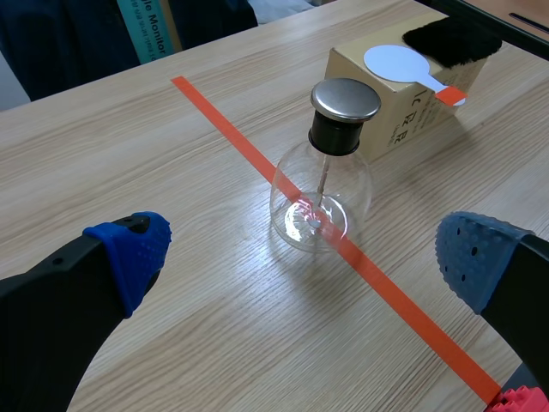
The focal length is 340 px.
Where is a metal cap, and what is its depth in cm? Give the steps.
Pixel: (346, 100)
Edge pixels: (310, 100), (379, 100)
Span in pixels = 379 - 310 = 69 px
Real span ~ 4.8 cm
Depth = focal length * real span / span in pixels = 340 * 4.8 / 69 = 23.7 cm
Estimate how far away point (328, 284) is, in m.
0.317
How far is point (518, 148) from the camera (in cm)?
43.6
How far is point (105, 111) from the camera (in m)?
0.451
